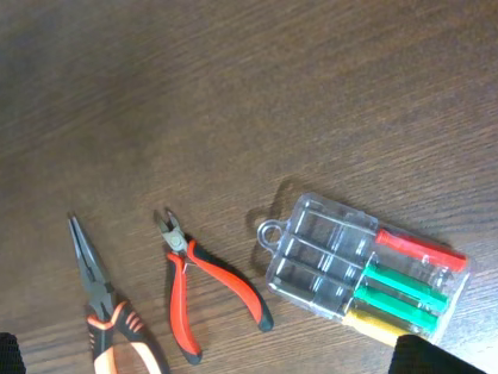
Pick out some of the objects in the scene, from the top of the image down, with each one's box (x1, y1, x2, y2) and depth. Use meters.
- clear plastic case: [259, 194, 472, 345]; 0.247 m
- red wire cutter: [156, 211, 274, 364]; 0.277 m
- orange object: [375, 229, 467, 272]; 0.243 m
- green plastic stick: [363, 264, 448, 312]; 0.242 m
- green plastic stick: [354, 286, 437, 332]; 0.244 m
- yellow plastic stick: [342, 310, 410, 347]; 0.241 m

